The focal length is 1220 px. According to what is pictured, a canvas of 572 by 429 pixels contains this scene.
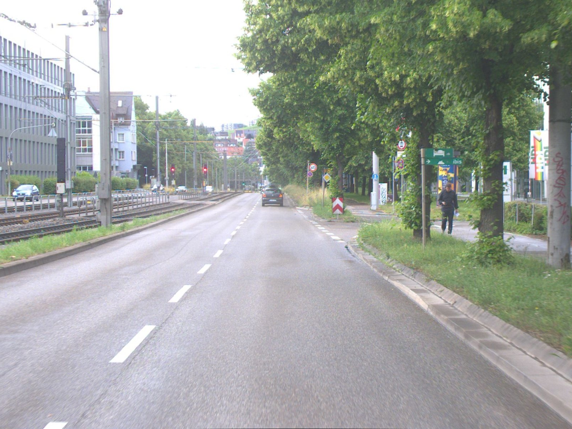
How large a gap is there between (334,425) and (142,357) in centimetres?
366

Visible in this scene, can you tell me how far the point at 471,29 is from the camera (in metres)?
17.6

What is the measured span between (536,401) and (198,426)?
256cm

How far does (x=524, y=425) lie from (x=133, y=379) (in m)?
3.44

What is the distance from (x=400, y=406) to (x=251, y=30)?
20.8 m

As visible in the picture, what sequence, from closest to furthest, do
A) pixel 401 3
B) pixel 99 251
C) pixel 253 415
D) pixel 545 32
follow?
pixel 253 415
pixel 545 32
pixel 401 3
pixel 99 251

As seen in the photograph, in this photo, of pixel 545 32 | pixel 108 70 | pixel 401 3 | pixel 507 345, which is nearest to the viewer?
pixel 507 345

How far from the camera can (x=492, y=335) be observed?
1250 centimetres

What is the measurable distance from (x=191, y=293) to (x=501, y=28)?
5989 mm

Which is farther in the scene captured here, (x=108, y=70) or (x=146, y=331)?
(x=108, y=70)

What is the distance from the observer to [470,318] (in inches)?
559

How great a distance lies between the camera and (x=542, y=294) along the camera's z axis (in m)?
15.7

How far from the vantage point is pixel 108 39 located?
40640 millimetres

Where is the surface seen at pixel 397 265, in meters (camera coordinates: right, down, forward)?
(2.19, 1.01, 24.13)

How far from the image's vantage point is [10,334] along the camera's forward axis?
13.0m

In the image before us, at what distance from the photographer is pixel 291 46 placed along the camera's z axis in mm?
28338

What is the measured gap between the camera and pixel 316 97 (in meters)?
60.0

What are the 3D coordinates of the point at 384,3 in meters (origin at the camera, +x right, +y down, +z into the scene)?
(1.60, -3.38, 19.75)

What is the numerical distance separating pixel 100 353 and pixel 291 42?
17539mm

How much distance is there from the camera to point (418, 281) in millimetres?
19792

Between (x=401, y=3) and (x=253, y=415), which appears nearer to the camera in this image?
(x=253, y=415)

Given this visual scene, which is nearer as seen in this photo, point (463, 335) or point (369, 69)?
point (463, 335)

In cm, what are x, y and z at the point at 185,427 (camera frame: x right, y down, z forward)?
(-66, 139, 810)
